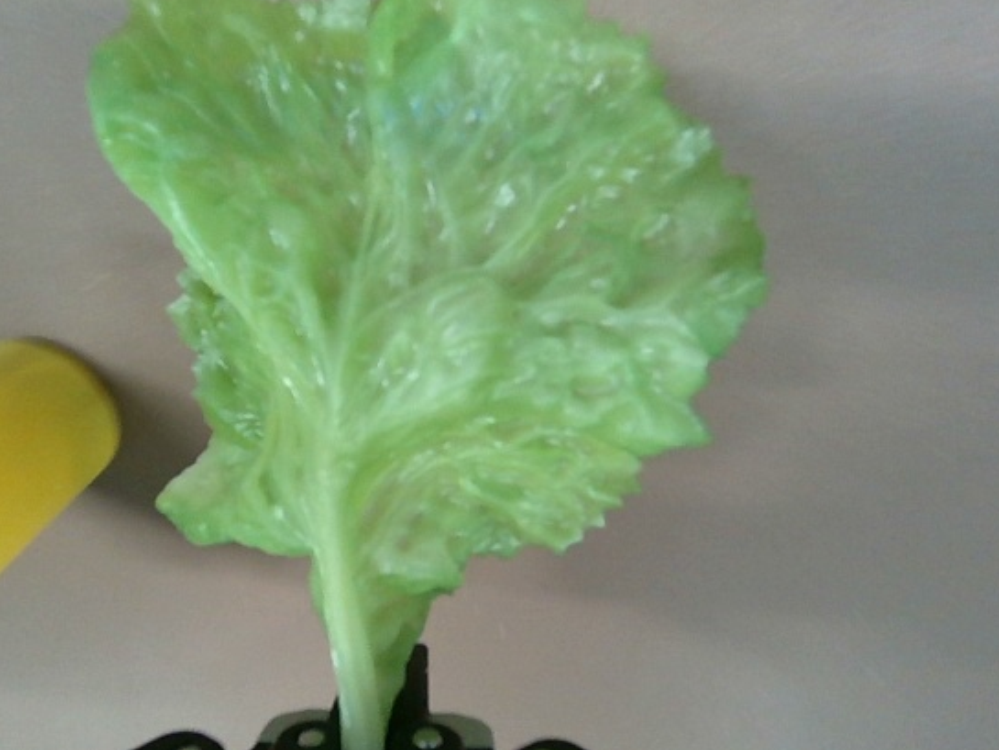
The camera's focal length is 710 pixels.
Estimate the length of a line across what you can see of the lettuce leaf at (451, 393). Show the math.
True size ~ 10.2 cm
Endpoints: (211, 434), (726, 347)
Size in pixels = sqrt((726 - 211)**2 + (434 - 347)**2) = 522 px
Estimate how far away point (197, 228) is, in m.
0.120
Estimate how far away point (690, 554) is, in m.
0.210
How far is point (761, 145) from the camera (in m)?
0.154
